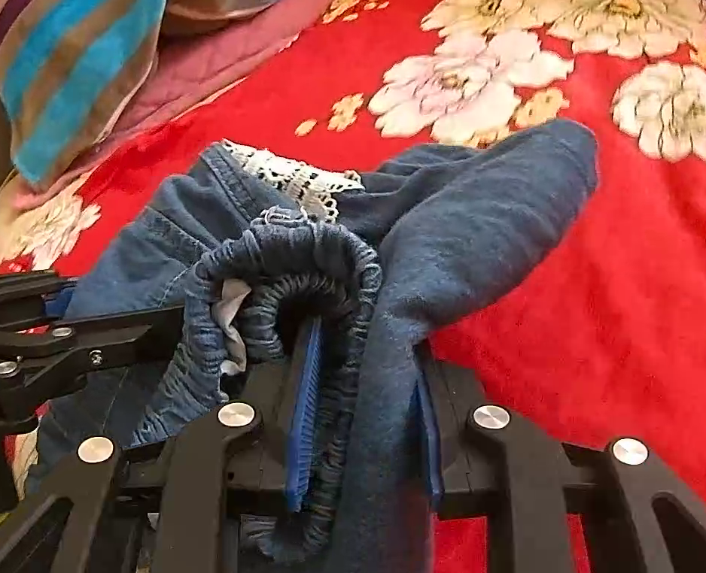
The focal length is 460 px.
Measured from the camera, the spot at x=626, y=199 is 212mm away.
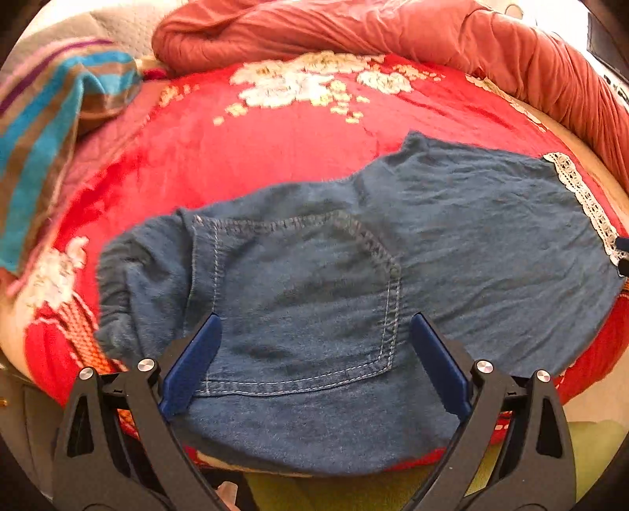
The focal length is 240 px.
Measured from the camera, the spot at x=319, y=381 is 98mm away.
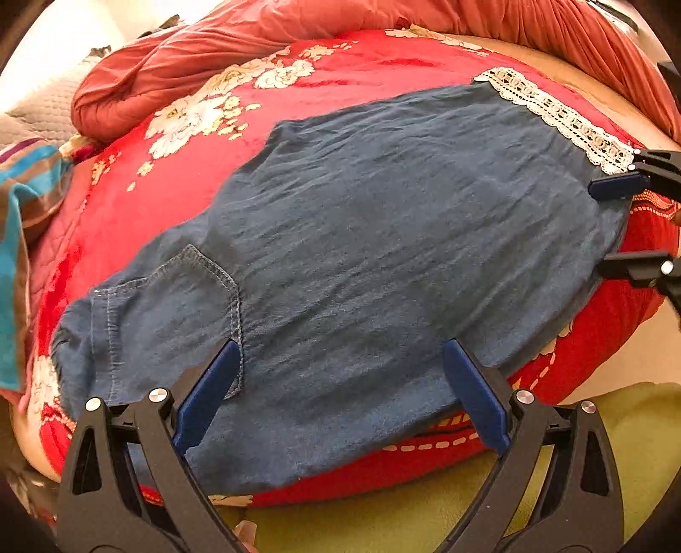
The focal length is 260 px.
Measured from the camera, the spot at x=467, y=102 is 191mm away.
